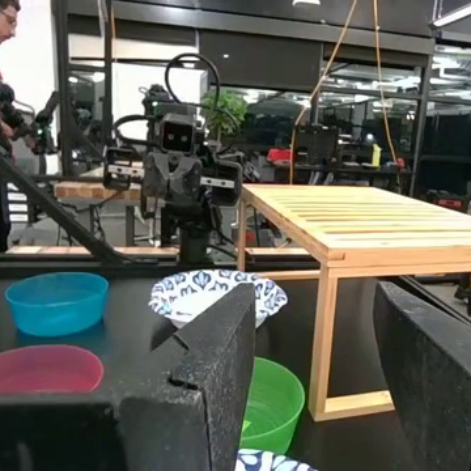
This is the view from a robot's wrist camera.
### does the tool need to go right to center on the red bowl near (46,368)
No.

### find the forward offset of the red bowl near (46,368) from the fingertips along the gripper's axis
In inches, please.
9.7 in.

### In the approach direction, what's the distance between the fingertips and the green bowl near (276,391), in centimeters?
22.6 cm.

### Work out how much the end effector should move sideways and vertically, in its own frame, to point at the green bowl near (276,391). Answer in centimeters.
Left: 1.7 cm, then down: 22.2 cm.

